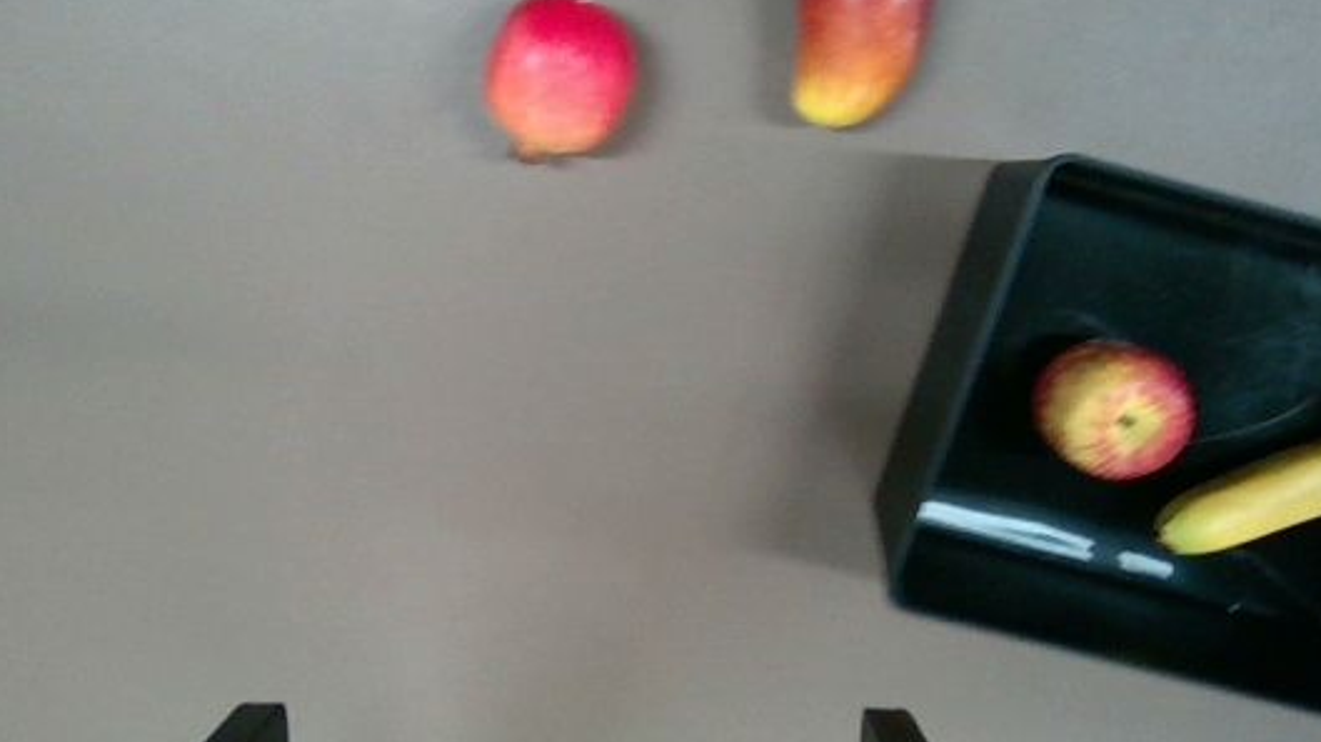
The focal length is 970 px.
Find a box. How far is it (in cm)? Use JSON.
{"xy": [1289, 318], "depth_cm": 54.9}
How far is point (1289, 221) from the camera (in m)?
0.45
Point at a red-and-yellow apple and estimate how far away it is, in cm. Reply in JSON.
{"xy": [1112, 405], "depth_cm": 50.2}
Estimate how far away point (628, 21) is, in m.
0.52
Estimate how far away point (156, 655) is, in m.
0.67
